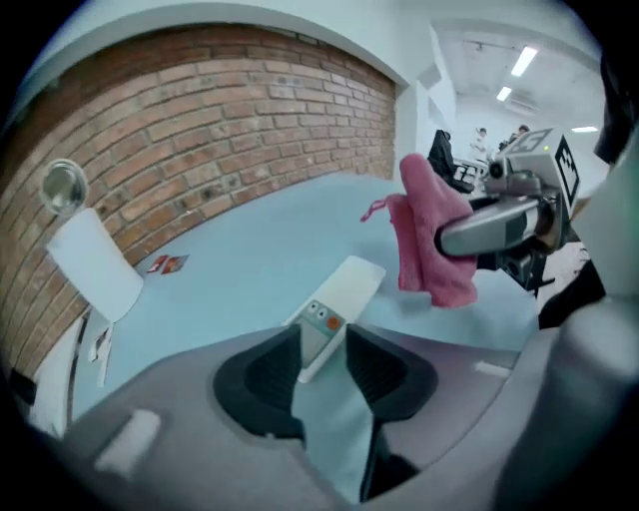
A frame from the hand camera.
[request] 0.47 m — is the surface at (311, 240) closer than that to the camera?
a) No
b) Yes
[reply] b) Yes
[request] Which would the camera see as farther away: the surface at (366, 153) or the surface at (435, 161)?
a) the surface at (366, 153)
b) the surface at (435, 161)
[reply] b) the surface at (435, 161)
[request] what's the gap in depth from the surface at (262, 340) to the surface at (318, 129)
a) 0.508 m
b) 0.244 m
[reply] a) 0.508 m
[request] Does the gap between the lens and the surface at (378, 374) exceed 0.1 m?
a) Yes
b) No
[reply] b) No
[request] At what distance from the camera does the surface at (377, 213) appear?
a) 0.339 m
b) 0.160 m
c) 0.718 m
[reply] a) 0.339 m
